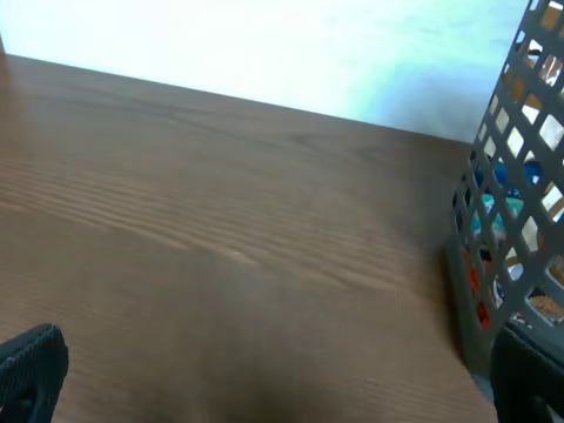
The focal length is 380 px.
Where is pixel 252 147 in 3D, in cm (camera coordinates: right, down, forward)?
(-4.0, -8.3, 49.3)

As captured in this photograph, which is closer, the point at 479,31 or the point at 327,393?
the point at 327,393

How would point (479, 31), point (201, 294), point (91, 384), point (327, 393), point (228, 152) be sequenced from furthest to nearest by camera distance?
point (479, 31) → point (228, 152) → point (201, 294) → point (327, 393) → point (91, 384)

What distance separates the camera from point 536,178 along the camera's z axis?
0.23 meters

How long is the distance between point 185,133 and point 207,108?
0.283ft

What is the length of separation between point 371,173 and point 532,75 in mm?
244

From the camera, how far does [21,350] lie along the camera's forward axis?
0.07 metres

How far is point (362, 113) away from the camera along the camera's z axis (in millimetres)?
608

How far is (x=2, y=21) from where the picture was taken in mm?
586

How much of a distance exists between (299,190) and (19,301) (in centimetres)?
28.5

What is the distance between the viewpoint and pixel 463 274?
32.2cm

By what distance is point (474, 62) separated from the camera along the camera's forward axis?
0.55 m

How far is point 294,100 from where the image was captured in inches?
23.94

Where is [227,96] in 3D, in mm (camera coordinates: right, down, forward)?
(-89, -184, 608)

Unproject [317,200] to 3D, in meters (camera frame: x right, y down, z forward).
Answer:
(0.038, -0.012, 0.423)

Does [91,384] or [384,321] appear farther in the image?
[384,321]

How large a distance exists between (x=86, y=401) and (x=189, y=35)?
1.700 feet

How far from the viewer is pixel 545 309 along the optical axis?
213 mm

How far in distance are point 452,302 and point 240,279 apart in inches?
7.16

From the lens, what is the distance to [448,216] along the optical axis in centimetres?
43.9

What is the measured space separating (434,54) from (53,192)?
0.51m

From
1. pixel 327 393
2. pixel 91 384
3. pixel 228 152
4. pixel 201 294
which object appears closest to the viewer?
pixel 91 384

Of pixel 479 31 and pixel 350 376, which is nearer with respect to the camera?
pixel 350 376
